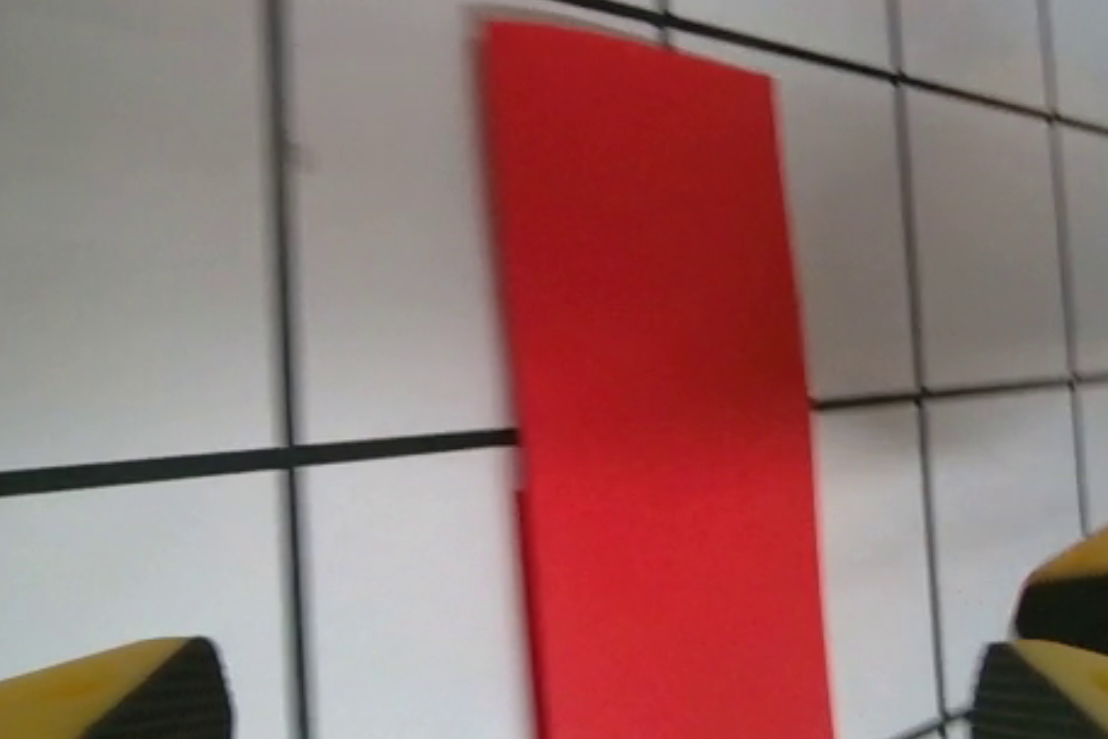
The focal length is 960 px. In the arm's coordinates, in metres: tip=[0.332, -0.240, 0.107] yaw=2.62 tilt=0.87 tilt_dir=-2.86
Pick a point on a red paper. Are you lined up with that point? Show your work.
Red paper: pixel (669, 533)
Spot straight below the gripper: (248, 580)
Error right in the image ~ 0.100 m
Error up in the image ~ 0.003 m
Image right, in the arm's axes = (cos(yaw), sin(yaw)) = (cos(2.62), sin(2.62)) = (-0.867, 0.498)
Image up, in the arm's axes = (-sin(yaw), cos(yaw)) = (-0.498, -0.867)
Move = error right * image right + error up * image up = 0.100 * (-0.867, 0.498) + 0.003 * (-0.498, -0.867) = (-0.088, 0.047) m
New position = tip + move = (0.332, -0.240) + (-0.088, 0.047) = (0.244, -0.193) m
Length of the move = sqrt((-0.088)**2 + 0.047**2) = 0.100 m
Lined up (within 0.02 m)? 0.100 >= 0.02, so no
